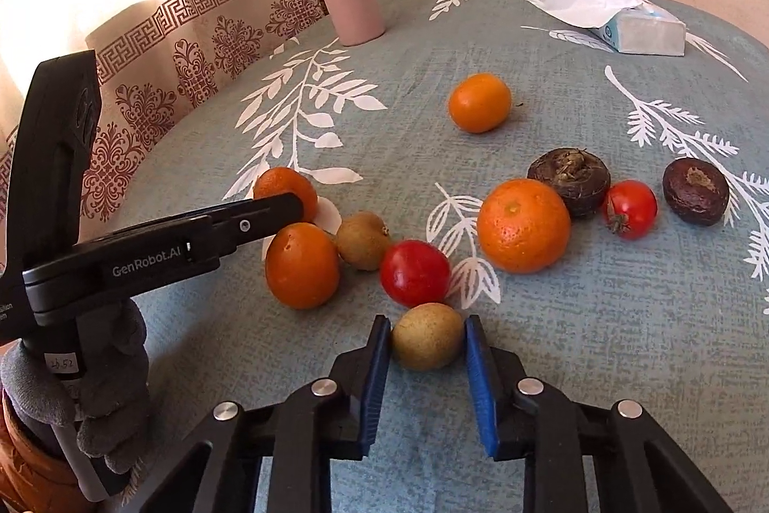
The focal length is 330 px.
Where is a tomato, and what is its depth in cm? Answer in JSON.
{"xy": [414, 270], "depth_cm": 12.8}
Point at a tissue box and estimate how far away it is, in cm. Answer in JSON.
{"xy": [646, 29], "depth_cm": 21.1}
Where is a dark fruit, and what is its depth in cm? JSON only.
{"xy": [581, 178], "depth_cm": 13.7}
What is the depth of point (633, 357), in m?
0.106
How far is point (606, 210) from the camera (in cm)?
13.4
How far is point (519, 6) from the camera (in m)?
0.340
